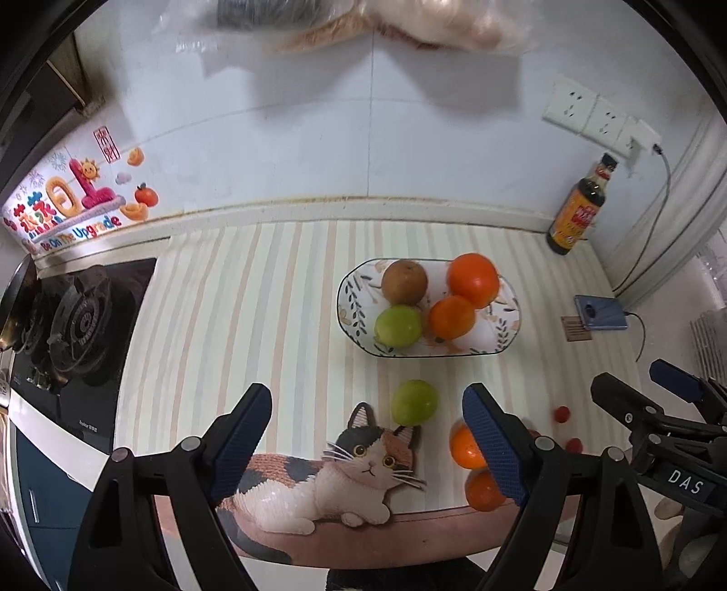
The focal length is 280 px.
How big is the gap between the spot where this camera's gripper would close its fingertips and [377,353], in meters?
0.22

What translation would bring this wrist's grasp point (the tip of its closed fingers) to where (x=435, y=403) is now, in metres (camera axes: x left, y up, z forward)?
(-0.082, -0.075, 0.177)

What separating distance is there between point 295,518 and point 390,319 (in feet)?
0.93

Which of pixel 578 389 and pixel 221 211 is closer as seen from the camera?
pixel 578 389

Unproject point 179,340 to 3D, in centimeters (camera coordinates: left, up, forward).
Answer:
(29.9, -4.9, 37.4)

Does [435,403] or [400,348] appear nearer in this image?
[435,403]

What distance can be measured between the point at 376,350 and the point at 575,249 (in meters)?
0.51

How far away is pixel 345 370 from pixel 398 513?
7.96 inches

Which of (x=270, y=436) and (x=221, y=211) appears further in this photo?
(x=221, y=211)

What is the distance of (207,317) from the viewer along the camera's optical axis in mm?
394

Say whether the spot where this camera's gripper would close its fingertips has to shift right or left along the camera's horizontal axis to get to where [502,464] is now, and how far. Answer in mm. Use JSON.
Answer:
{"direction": "right", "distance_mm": 46}

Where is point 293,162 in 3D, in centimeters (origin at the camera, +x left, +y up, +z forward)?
(11.4, 23.2, 38.7)

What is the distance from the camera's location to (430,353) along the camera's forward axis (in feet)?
1.17

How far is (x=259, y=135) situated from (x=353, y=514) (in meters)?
0.53

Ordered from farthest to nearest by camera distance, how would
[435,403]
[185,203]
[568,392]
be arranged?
[185,203] > [568,392] > [435,403]

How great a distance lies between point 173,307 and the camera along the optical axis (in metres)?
0.40

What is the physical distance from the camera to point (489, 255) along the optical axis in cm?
46.3

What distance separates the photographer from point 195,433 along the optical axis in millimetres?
309

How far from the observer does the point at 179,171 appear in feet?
1.19

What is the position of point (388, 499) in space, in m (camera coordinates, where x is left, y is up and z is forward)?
(-0.028, -0.232, 0.283)

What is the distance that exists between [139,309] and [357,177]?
1.526 ft

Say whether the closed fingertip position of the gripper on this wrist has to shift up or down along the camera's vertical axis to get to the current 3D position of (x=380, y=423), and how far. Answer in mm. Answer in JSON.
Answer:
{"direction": "down", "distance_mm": 109}

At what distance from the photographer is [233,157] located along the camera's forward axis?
361 millimetres

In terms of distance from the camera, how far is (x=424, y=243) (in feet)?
1.54

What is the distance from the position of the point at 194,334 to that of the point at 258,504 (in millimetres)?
270

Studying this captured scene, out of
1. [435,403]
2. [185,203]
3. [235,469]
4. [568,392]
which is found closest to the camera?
[235,469]

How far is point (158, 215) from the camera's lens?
440 millimetres
